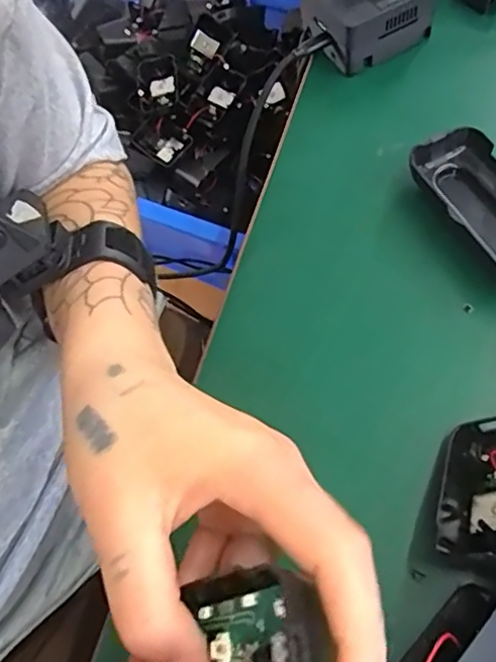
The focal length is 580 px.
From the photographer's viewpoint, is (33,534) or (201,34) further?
(201,34)

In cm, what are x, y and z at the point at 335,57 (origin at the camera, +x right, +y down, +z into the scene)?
(6.5, -20.3, 40.8)

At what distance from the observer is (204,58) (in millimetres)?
640

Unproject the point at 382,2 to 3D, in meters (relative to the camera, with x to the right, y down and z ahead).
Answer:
(0.094, -0.229, 0.378)

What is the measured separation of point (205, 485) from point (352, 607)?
0.187 feet

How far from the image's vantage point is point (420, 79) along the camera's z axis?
406 mm

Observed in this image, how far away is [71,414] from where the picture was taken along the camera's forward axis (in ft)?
0.71

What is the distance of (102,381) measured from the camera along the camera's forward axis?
0.22 meters

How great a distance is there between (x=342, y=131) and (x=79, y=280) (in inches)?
8.79

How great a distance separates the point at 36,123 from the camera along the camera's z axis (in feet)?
0.93

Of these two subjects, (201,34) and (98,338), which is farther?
(201,34)

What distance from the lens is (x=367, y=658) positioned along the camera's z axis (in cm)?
15.6

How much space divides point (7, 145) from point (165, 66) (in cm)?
40.5

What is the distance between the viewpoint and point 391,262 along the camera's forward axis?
0.36 m

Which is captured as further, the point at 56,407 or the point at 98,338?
the point at 56,407

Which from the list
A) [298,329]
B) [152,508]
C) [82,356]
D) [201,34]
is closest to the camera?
[152,508]

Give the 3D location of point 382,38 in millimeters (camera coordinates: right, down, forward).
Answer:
(98, -212, 396)

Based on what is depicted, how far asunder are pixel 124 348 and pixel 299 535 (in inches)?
4.21

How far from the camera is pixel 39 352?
1.196 feet

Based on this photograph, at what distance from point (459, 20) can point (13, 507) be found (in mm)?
456

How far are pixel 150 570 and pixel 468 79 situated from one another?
0.39 meters

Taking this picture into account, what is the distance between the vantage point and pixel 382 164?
37.6 centimetres

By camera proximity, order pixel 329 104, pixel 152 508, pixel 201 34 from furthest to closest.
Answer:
1. pixel 201 34
2. pixel 329 104
3. pixel 152 508
